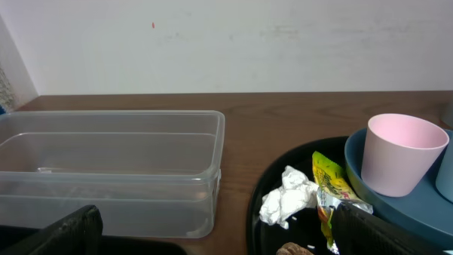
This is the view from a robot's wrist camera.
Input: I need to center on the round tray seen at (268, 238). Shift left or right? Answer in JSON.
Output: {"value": "right"}
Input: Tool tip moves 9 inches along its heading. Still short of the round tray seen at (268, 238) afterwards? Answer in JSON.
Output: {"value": false}
